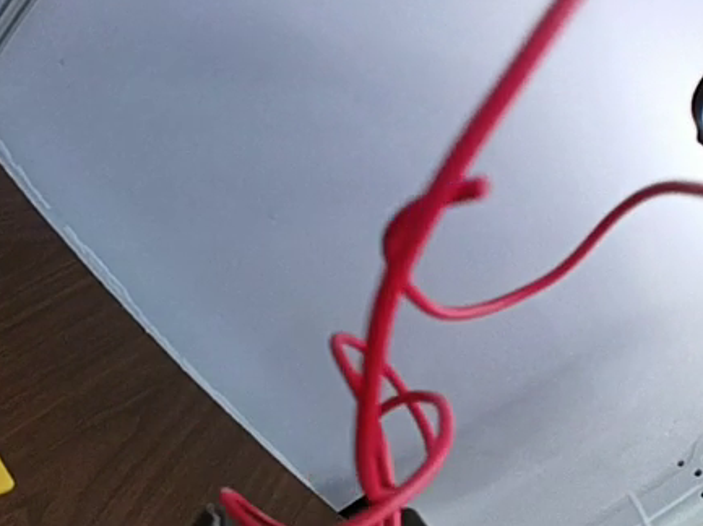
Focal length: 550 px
Q: For my depth test, please say which of the spot at pixel (x=132, y=448) and the spot at pixel (x=289, y=525) is the farther object.
A: the spot at pixel (x=289, y=525)
Q: How far into the scene is the spot at pixel (x=130, y=0), counting from the camera?
A: approx. 51 centimetres
Q: Seen from the camera, which is farther off, the spot at pixel (x=91, y=377) or the spot at pixel (x=17, y=67)?
A: the spot at pixel (x=17, y=67)
Q: Along the viewing direction, how far away is the spot at pixel (x=101, y=289)?
A: approx. 50 centimetres
Q: what is distance of the spot at pixel (x=585, y=174) to the camera
A: approx. 51 centimetres
